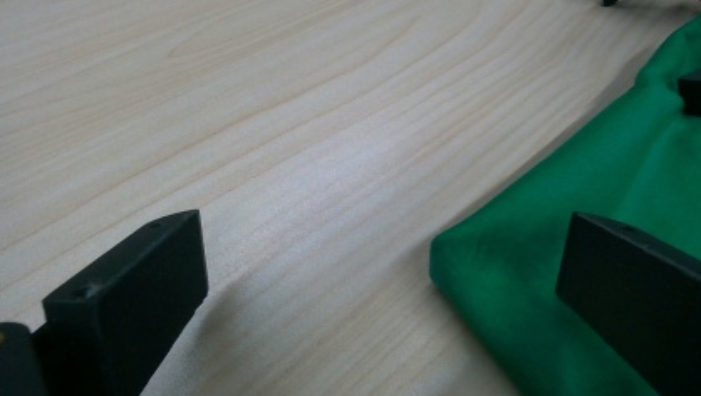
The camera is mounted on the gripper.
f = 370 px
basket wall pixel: no basket wall in view
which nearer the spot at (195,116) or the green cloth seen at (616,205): the green cloth seen at (616,205)
